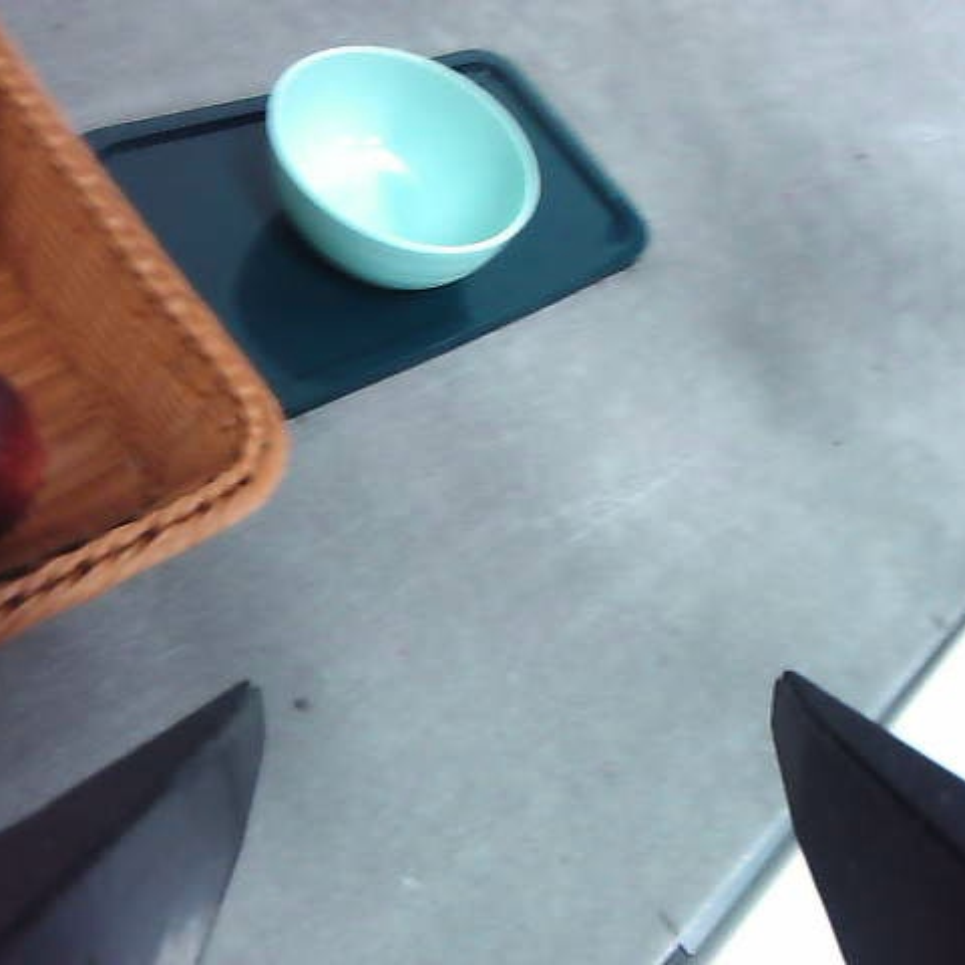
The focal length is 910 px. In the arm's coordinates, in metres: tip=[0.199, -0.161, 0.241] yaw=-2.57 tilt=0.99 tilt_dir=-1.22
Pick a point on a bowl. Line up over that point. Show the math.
Bowl: at (403, 165)
Spot straight below the gripper: (316, 945)
Offset right in the image: about -0.003 m
Offset up in the image: about 0.353 m
Image right, in the arm's axes = (cos(yaw), sin(yaw)) = (cos(-2.57), sin(-2.57)) = (-0.841, -0.541)
Image up, in the arm's axes = (-sin(yaw), cos(yaw)) = (0.541, -0.841)
Move = offset right * image right + offset up * image up = -0.003 * (-0.841, -0.541) + 0.353 * (0.541, -0.841) = (0.193, -0.295) m
Goal = tip + move = (0.199, -0.161) + (0.193, -0.295) = (0.392, -0.456) m
Distance to move = sqrt(0.193^2 + (-0.295)^2) = 0.353 m
Lined up to begin with (within 0.02 m)? 0.353 >= 0.02, so no
